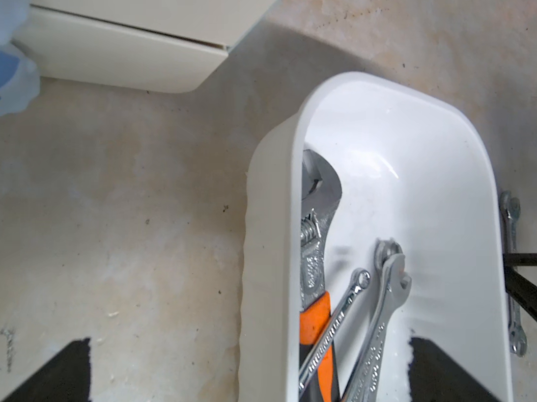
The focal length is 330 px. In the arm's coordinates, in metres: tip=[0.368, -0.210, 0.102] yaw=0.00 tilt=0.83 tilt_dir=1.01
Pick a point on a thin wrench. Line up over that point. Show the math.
Thin wrench: pixel (358, 277)
Spot straight below the gripper: (173, 306)
Offset right in the picture ≈ 0.109 m
Offset up in the picture ≈ 0.010 m
Picture right, in the arm's axes = (cos(yaw), sin(yaw)) = (cos(0.00), sin(0.00)) = (1.000, 0.000)
Picture up, in the arm's axes = (-sin(yaw), cos(yaw)) = (0.000, 1.000)
Move = offset right × picture right + offset up × picture up = 0.109 × (1.000, 0.000) + 0.010 × (0.000, 1.000) = (0.109, 0.010) m
Target = tip + move = (0.368, -0.210) + (0.109, 0.010) = (0.477, -0.200) m
Length of the move = √(0.109² + 0.010²) = 0.109 m
Lined up before moving (within 0.02 m)? 0.109 ≥ 0.02, so no
